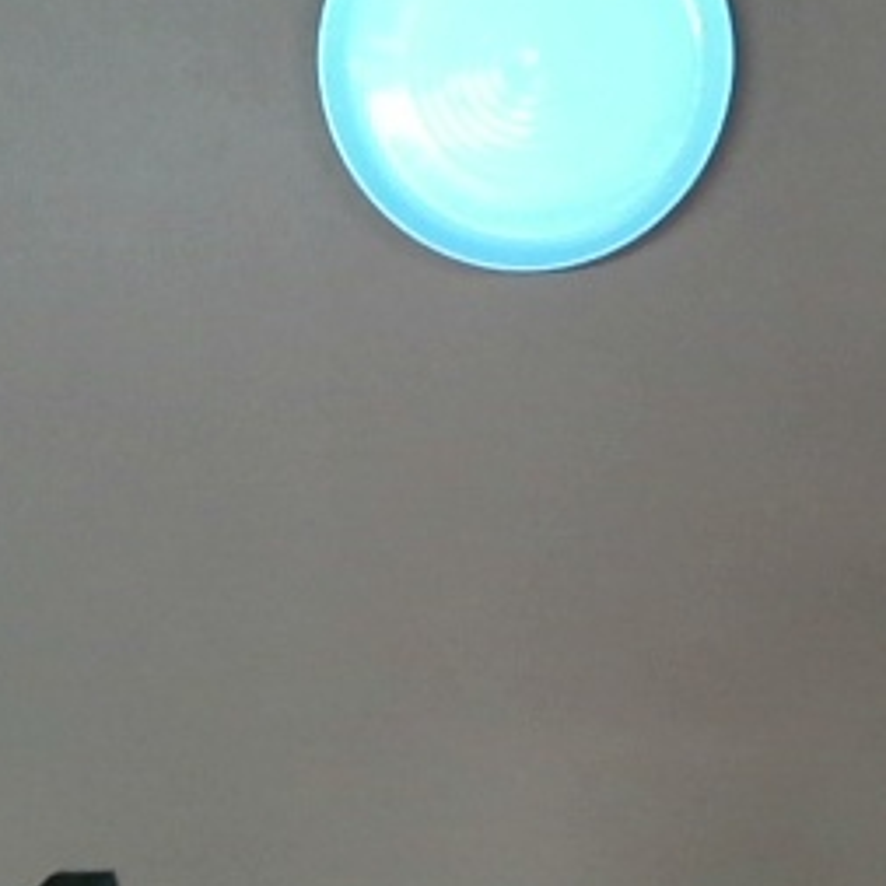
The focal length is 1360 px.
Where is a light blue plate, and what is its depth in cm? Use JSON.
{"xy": [530, 40], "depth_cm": 61.0}
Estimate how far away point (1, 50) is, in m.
0.631
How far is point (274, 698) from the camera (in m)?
0.675
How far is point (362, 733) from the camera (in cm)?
67.5
